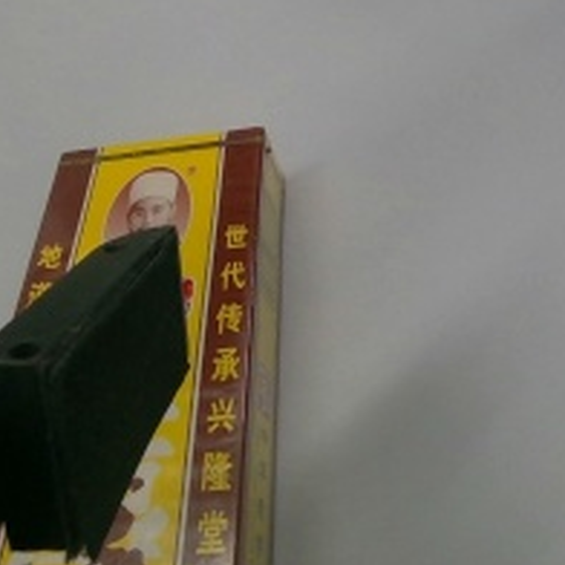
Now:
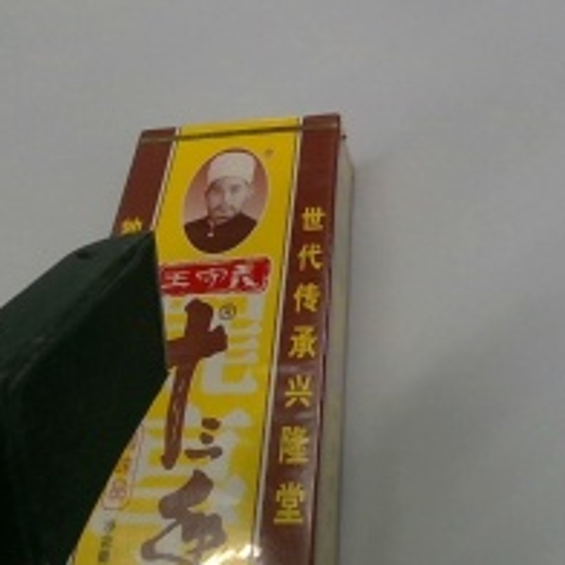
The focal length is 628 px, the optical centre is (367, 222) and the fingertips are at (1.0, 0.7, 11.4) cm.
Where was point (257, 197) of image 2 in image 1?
[180, 216]
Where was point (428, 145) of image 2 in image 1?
[358, 154]
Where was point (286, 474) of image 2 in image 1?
[209, 502]
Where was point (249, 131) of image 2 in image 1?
[171, 149]
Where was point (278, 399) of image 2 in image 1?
[200, 424]
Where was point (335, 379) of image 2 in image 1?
[263, 400]
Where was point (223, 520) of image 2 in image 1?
[144, 554]
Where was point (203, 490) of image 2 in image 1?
[124, 524]
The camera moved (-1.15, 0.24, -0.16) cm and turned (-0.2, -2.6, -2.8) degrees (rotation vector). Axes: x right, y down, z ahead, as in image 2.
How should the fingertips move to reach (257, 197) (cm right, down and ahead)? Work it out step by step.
Same point in image 1: (180, 216)
Lens distortion: small
Corrected for the turn = (180, 216) rotated by (0.2, 2.6, 2.8) degrees = (211, 206)
Disparity in x = 211 - 257 = -46 px
Pixels from centre = 211 - 367 = -156 px
Depth = (focal length · move right - pixels from centre · move ahead) / disparity = (628 · (-1.15) - (-156) · (-0.16)) / (-46) = (-722.2 - 24.96) / (-46) = -747.16 / (-46) = 16.2 cm
Right of the camera = (x - centre x) · depth / focal length = (257 - 367) · 16.2 / 628 = -2.8 cm
Down from the camera = (y - centre y) · depth / focal length = (197 - 222) · 16.2 / 628 = -0.6 cm
Offset = (right, down, depth) - fingertips = (-2.8, -0.6, 16.2) - (1.0, 0.7, 11.4) = (-3.8, -1.3, 4.8) cm
Between the fingers? no
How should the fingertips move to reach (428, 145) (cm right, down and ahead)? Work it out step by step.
Same point in image 1: (358, 154)
Lens distortion: small
Corrected for the turn = (358, 154) rotated by (0.2, 2.6, 2.8) degrees = (390, 152)
Disparity in x = 390 - 428 = -38 px
Pixels from centre = 390 - 367 = 23 px
Depth = (focal length · move right - pixels from centre · move ahead) / disparity = (628 · (-1.15) - 23 · (-0.16)) / (-38) = (-722.2 - (-3.68)) / (-38) = -718.52 / (-38) = 18.9 cm
Right of the camera = (x - centre x) · depth / focal length = (428 - 367) · 18.9 / 628 = 1.8 cm
Down from the camera = (y - centre y) · depth / focal length = (145 - 222) · 18.9 / 628 = -2.3 cm
Offset = (right, down, depth) - fingertips = (1.8, -2.3, 18.9) - (1.0, 0.7, 11.4) = (0.8, -3.0, 7.5) cm
Between the fingers? no
